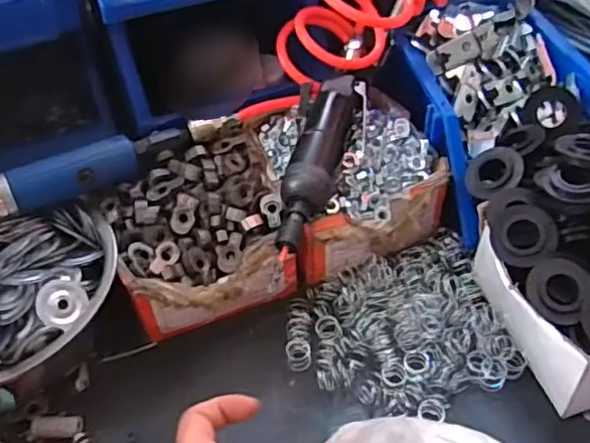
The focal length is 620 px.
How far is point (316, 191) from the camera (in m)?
0.477
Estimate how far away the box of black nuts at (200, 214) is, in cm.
51.3
